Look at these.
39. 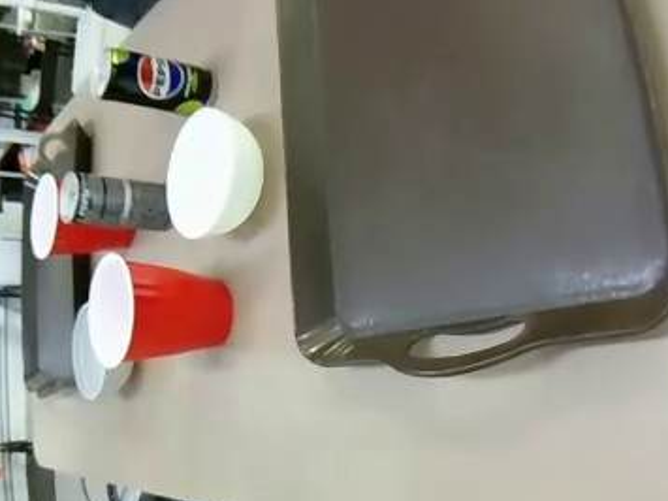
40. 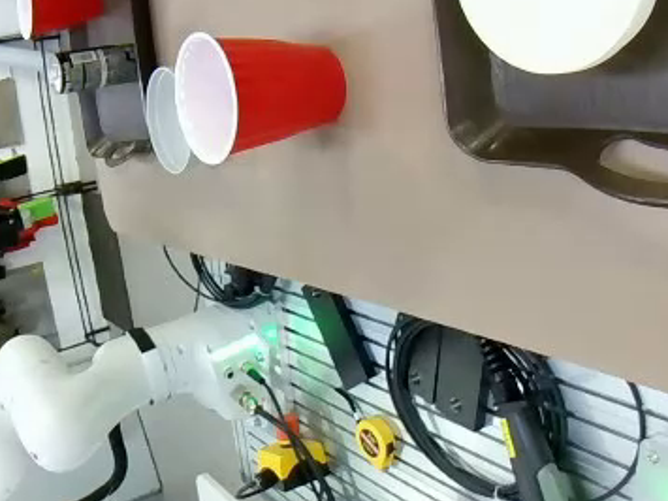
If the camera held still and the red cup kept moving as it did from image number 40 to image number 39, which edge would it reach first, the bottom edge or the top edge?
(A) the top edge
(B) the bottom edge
B
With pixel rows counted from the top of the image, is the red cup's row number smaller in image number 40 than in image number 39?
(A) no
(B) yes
B
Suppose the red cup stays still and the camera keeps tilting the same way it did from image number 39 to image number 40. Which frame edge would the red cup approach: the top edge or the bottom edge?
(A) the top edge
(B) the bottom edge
A
